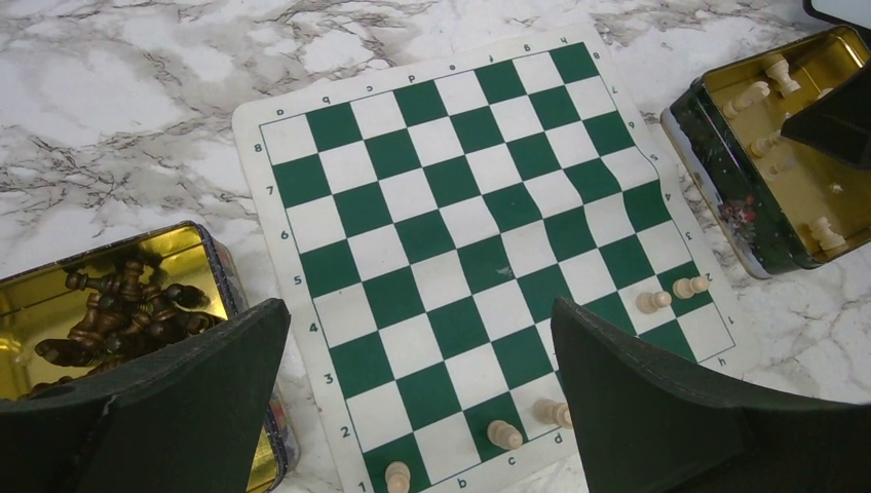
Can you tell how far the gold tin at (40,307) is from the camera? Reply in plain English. The camera is 11.5 in from the gold tin at (40,307).
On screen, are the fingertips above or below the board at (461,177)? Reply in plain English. In the camera image, the fingertips are below the board at (461,177).
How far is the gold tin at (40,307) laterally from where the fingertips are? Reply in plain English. For the gold tin at (40,307): 10.1 in to the left.
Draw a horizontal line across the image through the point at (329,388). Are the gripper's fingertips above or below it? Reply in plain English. In the image, the gripper's fingertips are above the point at (329,388).
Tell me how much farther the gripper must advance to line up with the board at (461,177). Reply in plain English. Still 7.7 in.
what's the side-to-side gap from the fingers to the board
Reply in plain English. Something like 1.1 in to the right.
